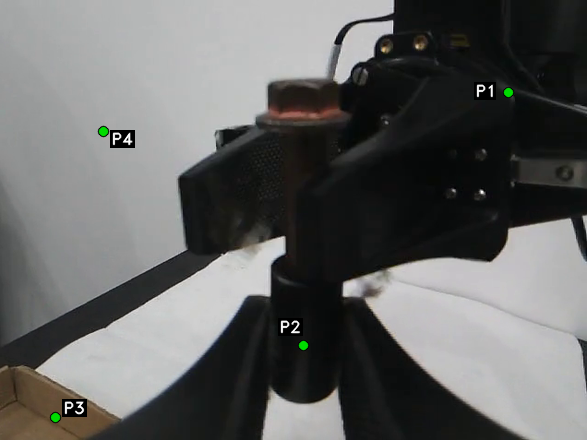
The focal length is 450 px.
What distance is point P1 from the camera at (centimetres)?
12.1 centimetres
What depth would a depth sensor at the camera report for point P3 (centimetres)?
46.0 centimetres
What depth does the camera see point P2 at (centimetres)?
10.5 centimetres
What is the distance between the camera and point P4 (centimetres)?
101.9 centimetres
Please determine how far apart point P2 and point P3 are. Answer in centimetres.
45.7 centimetres
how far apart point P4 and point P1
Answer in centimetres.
103.2 centimetres
